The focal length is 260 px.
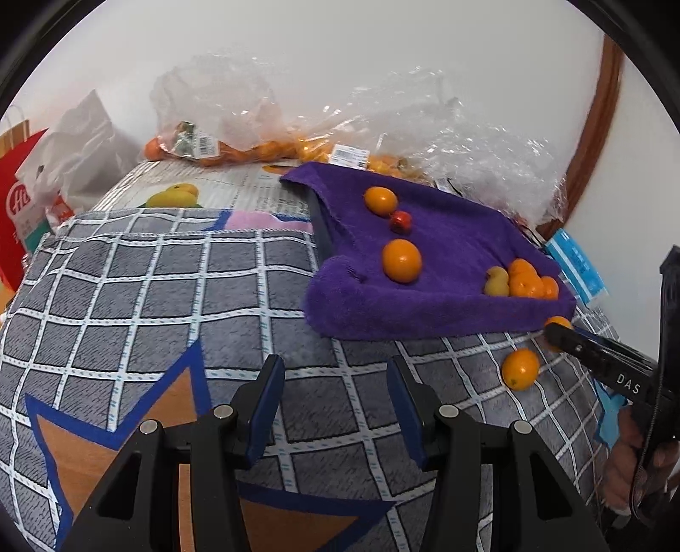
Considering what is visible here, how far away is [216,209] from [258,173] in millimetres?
108

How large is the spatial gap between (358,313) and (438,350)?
7.1 cm

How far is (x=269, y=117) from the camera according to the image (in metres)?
0.280

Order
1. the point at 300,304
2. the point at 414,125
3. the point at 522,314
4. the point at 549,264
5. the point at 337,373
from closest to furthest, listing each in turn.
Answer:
the point at 337,373
the point at 300,304
the point at 522,314
the point at 549,264
the point at 414,125

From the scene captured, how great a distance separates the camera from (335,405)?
0.413ft

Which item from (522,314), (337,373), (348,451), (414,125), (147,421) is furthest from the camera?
(414,125)

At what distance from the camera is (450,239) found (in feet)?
0.958

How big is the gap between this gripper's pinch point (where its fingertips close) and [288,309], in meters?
0.047

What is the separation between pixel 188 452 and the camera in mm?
60

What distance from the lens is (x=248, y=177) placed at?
0.283 m

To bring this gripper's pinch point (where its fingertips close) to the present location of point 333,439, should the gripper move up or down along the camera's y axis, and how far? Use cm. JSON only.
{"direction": "down", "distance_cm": 3.4}

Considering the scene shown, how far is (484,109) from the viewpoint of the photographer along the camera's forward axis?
0.368 m

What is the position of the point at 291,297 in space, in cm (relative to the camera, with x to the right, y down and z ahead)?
(-2.8, 0.1, 16.4)

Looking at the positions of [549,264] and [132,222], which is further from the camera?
[549,264]

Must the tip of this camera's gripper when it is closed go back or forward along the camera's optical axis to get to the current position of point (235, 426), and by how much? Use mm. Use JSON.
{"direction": "back", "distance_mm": 60}

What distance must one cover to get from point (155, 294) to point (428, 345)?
0.614 feet

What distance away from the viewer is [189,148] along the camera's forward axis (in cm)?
25.5

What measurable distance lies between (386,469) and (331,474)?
0.028 m

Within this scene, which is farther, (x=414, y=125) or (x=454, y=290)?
(x=414, y=125)

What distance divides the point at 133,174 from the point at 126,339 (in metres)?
0.278

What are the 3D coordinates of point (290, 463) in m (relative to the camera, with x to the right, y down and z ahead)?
(-0.021, 0.075, 0.099)

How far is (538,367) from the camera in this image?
0.152m

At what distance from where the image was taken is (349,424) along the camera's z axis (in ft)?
0.394

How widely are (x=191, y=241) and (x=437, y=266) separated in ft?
0.721

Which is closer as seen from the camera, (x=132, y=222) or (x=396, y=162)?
(x=132, y=222)

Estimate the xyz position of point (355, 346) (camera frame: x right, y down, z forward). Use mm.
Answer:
(12, 31, 156)

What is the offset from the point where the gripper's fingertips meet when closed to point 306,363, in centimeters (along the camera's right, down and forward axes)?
(-1.6, 0.2, 0.8)
